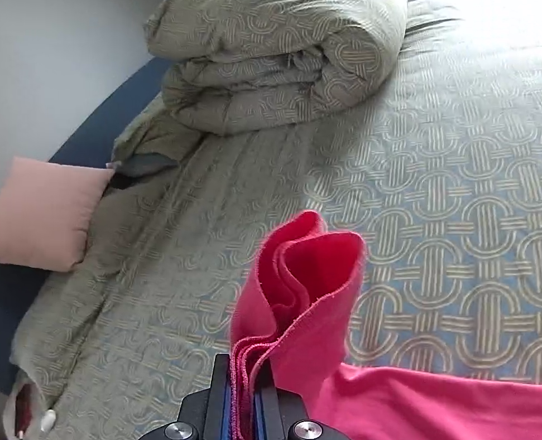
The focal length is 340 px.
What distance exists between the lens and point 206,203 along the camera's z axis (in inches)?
27.09

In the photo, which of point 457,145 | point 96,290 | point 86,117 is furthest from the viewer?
point 86,117

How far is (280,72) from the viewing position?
2.377 feet

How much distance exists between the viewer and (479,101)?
0.462 meters

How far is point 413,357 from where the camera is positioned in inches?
10.61

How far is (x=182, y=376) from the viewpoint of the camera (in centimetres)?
39.6

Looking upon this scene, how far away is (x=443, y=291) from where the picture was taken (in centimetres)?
29.9

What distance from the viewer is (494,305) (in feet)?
0.851

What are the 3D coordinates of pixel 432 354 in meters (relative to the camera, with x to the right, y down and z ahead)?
(0.145, 0.112, 0.262)

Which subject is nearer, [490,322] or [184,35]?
[490,322]

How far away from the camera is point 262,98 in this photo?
778mm

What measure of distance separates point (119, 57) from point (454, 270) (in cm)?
164.7

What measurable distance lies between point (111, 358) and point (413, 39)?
1015mm

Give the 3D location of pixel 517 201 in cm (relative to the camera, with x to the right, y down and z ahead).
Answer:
(27.6, -3.3, 31.4)

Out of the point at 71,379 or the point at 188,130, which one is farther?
the point at 188,130

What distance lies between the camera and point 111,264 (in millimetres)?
739

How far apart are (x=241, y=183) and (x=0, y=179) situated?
3.082 feet

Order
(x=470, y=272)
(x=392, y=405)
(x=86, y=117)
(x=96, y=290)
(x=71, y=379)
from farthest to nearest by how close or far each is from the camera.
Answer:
(x=86, y=117) > (x=96, y=290) > (x=71, y=379) > (x=470, y=272) > (x=392, y=405)

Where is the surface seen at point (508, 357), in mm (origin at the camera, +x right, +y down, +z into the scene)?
(203, 104, 222)

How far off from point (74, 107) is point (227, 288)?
1.186m

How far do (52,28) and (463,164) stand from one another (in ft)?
5.292

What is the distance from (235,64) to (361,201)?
1.662 ft

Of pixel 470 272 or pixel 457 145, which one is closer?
pixel 470 272
